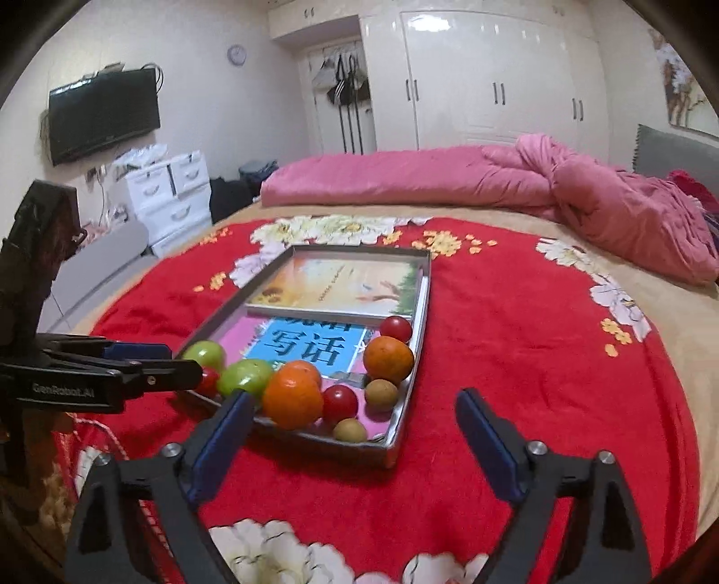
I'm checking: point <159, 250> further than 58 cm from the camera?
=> Yes.
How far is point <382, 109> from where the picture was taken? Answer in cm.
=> 206.8 cm.
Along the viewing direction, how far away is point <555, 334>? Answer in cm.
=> 23.6 cm.
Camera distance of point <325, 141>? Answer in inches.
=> 117.4 in.
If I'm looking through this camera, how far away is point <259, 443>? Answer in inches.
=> 7.5 in.
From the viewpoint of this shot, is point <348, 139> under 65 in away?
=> No.
